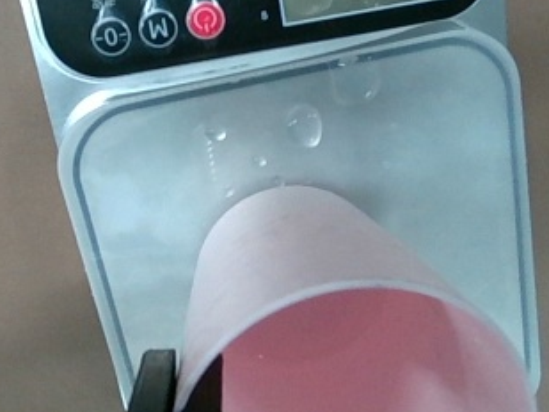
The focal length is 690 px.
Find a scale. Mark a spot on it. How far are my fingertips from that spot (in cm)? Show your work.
Where the fingertips would meet: at (180, 394), depth ≈ 16.4 cm
Scale: at (240, 38), depth ≈ 20.9 cm
Forward = object depth - fingertip depth = 20.9 - 16.4 = 4.5 cm
Right of the fingertips ≈ 1.5 cm
Down from the fingertips ≈ -9.1 cm
Distance = √(forward² + right² + down²) = √(4.5² + 1.5² + (-9.1)²) = 10.3 cm
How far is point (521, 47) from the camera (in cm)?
24.4
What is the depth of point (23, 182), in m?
0.242
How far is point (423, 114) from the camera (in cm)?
20.9
